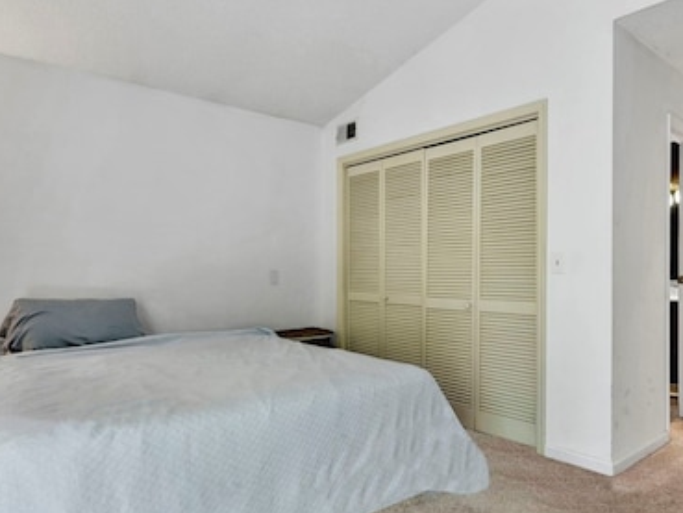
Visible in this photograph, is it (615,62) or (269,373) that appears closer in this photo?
(269,373)

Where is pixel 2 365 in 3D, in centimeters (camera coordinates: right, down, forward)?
(-163, 53, 242)

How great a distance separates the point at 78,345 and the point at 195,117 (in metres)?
1.95

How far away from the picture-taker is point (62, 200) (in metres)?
3.40

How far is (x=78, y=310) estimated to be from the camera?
309cm

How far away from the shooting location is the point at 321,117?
459cm

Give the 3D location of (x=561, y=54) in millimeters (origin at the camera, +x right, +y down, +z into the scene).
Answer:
(1238, -1128, 3049)

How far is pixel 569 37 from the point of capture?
3.02 meters

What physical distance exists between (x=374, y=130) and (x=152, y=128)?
5.55 feet

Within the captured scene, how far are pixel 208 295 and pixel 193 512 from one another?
8.18 ft

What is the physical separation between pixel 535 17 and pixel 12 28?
304 cm

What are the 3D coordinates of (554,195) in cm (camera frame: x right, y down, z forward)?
(122, -34, 305)

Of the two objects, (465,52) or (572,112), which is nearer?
(572,112)

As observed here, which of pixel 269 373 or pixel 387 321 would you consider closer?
pixel 269 373

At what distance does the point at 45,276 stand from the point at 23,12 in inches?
60.3

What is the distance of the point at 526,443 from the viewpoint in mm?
3141

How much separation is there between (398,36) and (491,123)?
0.93 metres

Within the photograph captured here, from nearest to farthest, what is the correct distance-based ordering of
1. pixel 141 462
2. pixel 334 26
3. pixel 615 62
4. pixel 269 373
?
pixel 141 462 → pixel 269 373 → pixel 615 62 → pixel 334 26

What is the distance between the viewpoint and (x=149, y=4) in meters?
3.06

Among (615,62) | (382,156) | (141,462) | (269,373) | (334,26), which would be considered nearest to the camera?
(141,462)

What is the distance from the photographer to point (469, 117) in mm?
3525

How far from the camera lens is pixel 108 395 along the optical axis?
1.85 meters

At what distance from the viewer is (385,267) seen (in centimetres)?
416
